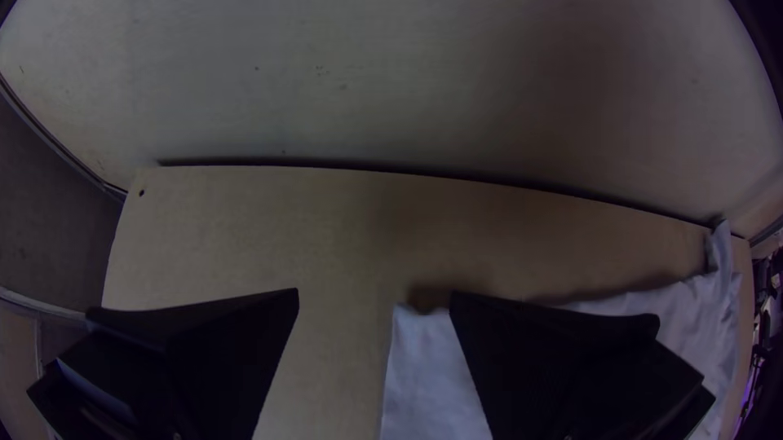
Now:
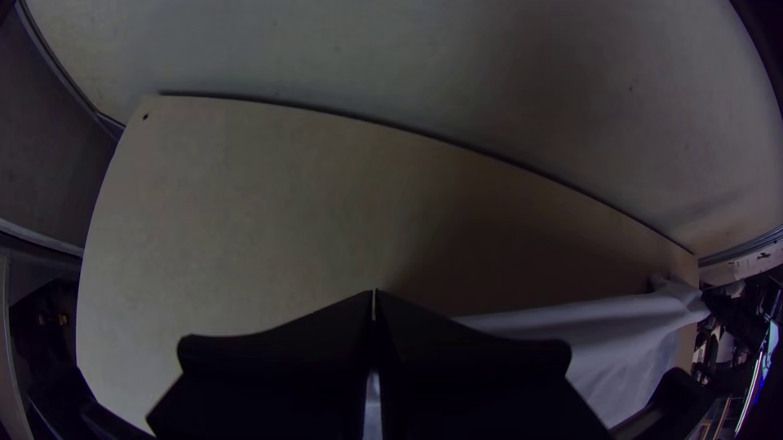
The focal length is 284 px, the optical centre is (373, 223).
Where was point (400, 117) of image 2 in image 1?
[430, 159]
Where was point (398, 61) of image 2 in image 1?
[416, 91]
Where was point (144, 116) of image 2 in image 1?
[141, 192]
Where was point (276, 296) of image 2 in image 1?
[305, 397]
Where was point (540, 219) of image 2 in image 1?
[605, 254]
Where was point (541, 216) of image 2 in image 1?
[605, 250]
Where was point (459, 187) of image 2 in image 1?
[513, 236]
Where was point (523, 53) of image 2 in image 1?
[569, 55]
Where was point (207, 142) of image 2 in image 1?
[209, 218]
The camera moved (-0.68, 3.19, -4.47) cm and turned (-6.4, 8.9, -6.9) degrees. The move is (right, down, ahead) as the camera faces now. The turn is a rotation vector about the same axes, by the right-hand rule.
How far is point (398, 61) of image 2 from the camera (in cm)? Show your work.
Same point in image 1: (416, 91)
Lens distortion: too large to triangulate
Depth by eye ≈ 19.2 cm
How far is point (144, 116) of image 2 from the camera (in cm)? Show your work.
Same point in image 1: (141, 192)
Lens distortion: too large to triangulate
Depth by eye ≈ 21.7 cm
